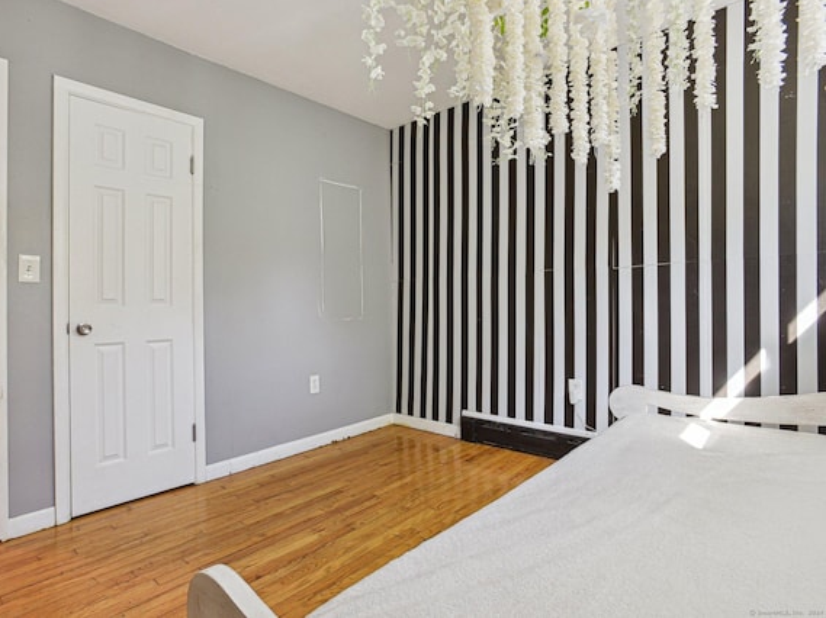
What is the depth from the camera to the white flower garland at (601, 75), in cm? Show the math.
Opposite edges: (601, 2), (600, 148)
Physical size parallel to the image plane ≈ 39.3 cm
Size in pixels = √((601 − 600)² + (148 − 2)²) = 146 px
Focal length ≈ 460 px
Depth = focal length × physical size / size in pixels = 460 × 39.3 / 146 = 123.8 cm
